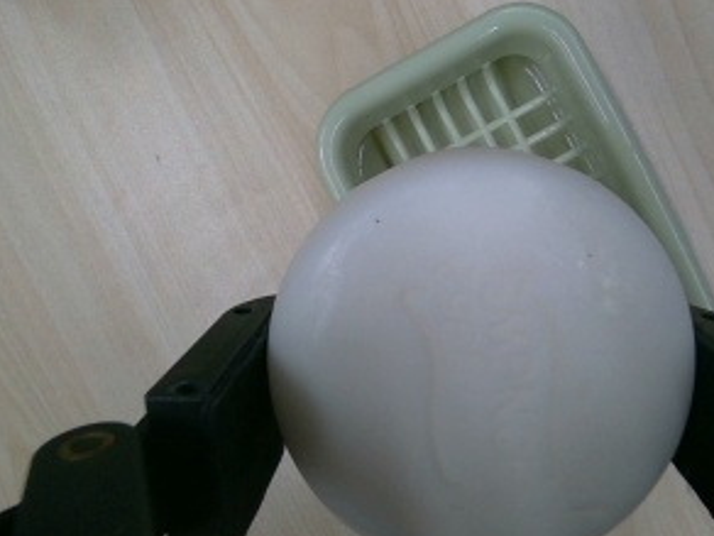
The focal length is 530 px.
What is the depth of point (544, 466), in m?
0.072
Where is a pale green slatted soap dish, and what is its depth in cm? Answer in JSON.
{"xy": [500, 86], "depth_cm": 16.5}
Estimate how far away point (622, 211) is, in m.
0.077
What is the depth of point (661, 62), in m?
0.180
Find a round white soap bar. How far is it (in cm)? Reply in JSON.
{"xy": [482, 343], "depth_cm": 7.0}
